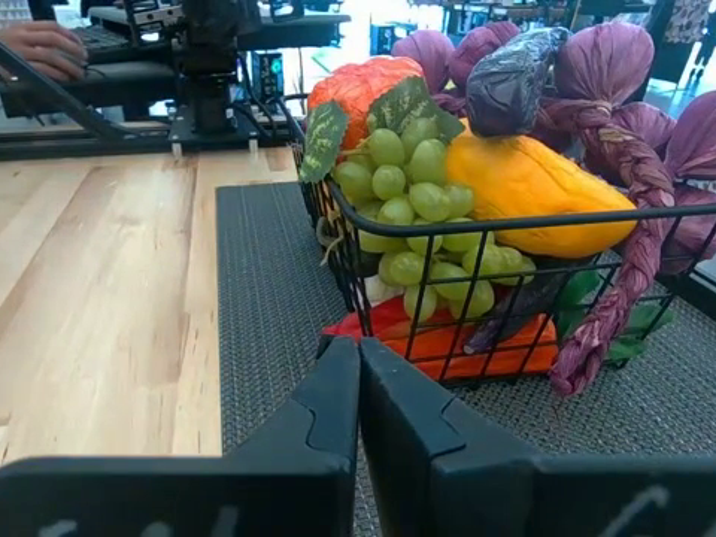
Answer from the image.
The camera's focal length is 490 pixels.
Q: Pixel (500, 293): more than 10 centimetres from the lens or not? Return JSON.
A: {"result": true}
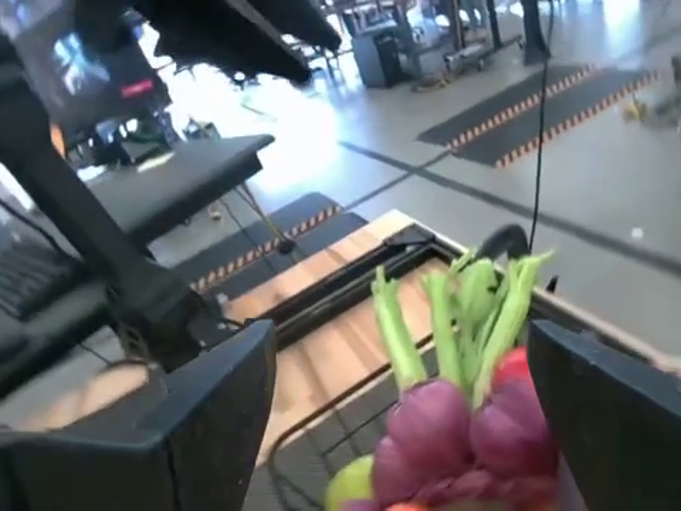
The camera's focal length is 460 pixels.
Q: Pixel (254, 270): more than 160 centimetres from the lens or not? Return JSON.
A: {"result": true}
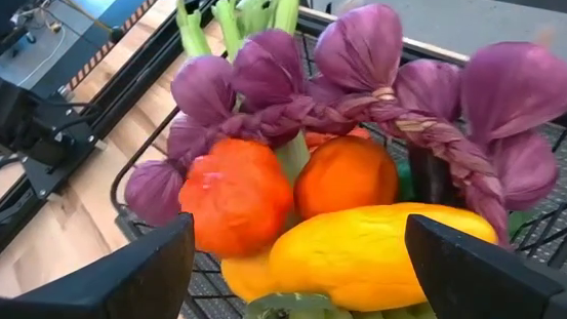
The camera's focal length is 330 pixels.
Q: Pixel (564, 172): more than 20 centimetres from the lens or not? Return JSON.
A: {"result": true}
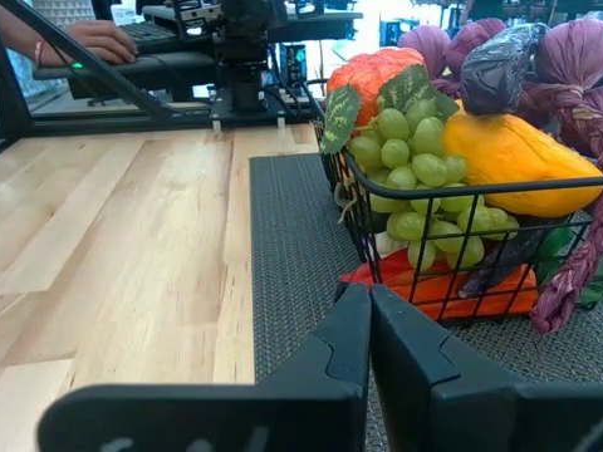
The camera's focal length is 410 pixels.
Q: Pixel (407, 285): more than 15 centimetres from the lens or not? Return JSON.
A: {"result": true}
